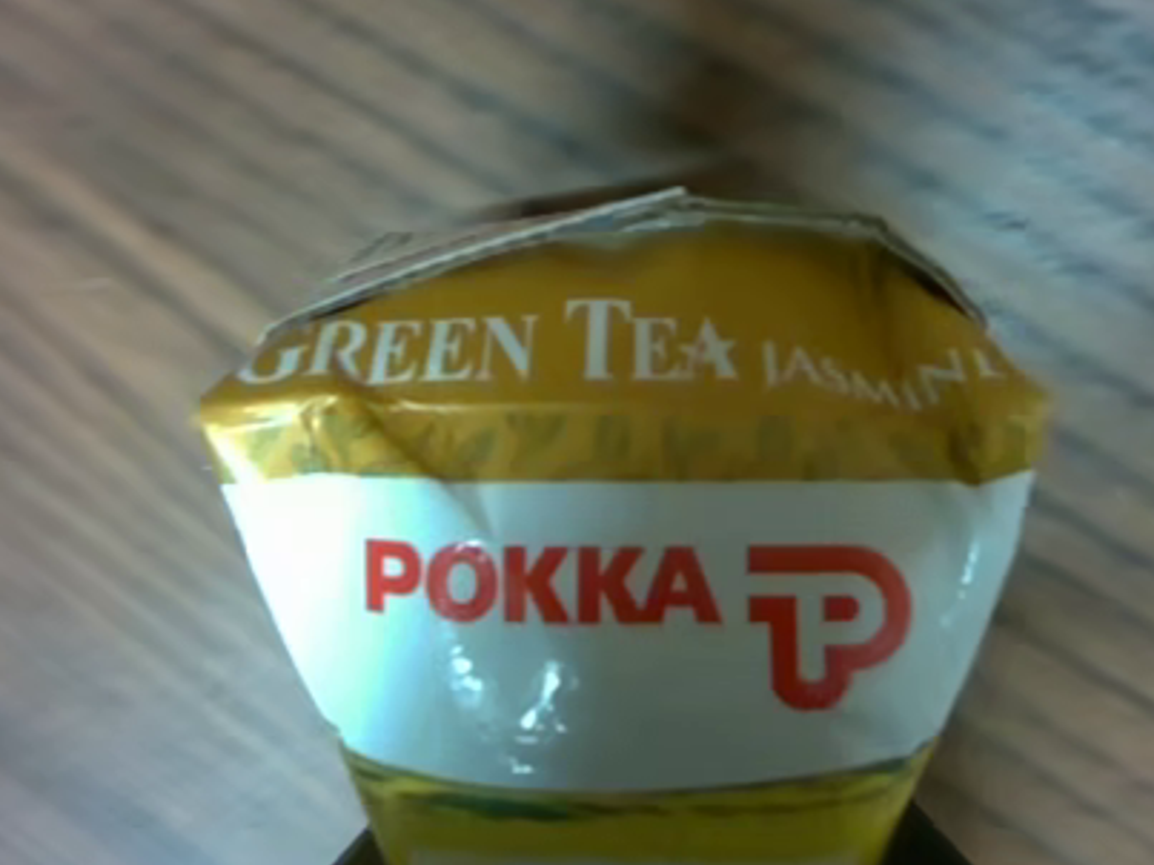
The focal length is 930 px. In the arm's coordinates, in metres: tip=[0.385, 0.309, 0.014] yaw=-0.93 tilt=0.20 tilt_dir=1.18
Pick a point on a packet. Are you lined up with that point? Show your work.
Packet: pixel (622, 442)
Spot straight below the gripper: (666, 663)
Error right in the image: about 0.001 m
Error up in the image: about 0.042 m
Image right, in the arm's axes = (cos(yaw), sin(yaw)) = (cos(-0.93), sin(-0.93)) = (0.598, -0.802)
Image up, in the arm's axes = (-sin(yaw), cos(yaw)) = (0.802, 0.598)
Move = error right * image right + error up * image up = 0.001 * (0.598, -0.802) + 0.042 * (0.802, 0.598) = (0.034, 0.024) m
Target = tip + move = (0.385, 0.309) + (0.034, 0.024) = (0.419, 0.333) m
Length of the move = sqrt(0.034^2 + 0.024^2) = 0.042 m
Lined up (within 0.02 m)? 0.042 >= 0.02, so no
